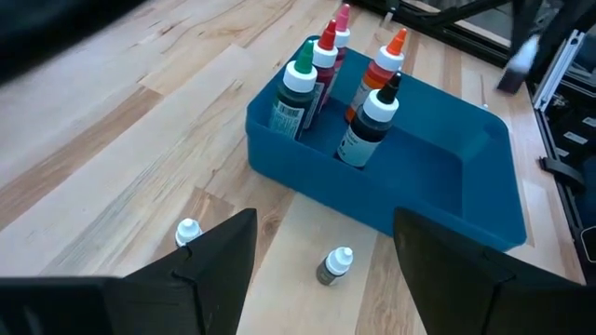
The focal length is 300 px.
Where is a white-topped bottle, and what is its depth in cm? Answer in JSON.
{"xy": [333, 266], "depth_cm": 23.0}
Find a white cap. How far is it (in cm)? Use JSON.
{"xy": [189, 226], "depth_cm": 21.2}
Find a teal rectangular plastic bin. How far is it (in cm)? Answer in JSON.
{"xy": [438, 172], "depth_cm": 37.6}
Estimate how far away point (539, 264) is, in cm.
32.5
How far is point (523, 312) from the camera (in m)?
0.051
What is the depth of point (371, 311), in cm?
24.7
